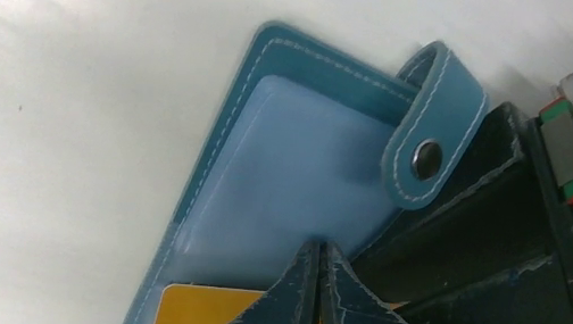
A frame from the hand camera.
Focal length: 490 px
How far is the flat card holder at (295,165) located from the surface at (240,109) in mm? approx. 21mm
Let me know the depth of the flat card holder at (295,165). (in mm) approx. 131mm
What distance is the surface at (75,158) from the camera at in mm? approx. 121mm
Distance of the surface at (83,290) from the lens in mm? approx. 139mm
I need to know: is the surface at (300,295) over 140mm from the camera? True or false? false
Checking: how far is the surface at (407,290) from my camera right now in mm? approx. 146mm
Quick sanity check: the surface at (240,109) more than 190mm out from the camera? True or false? false
dist the surface at (101,215) to the surface at (224,22) in mm? approx. 58mm
